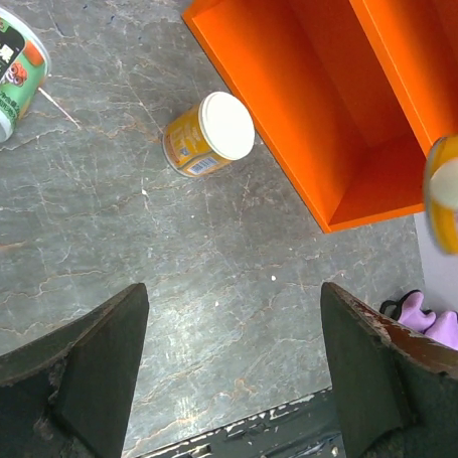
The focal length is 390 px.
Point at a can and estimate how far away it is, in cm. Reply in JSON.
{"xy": [213, 135], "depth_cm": 36.3}
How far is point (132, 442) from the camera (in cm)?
33.2
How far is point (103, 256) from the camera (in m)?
0.344
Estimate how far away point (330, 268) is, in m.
0.580
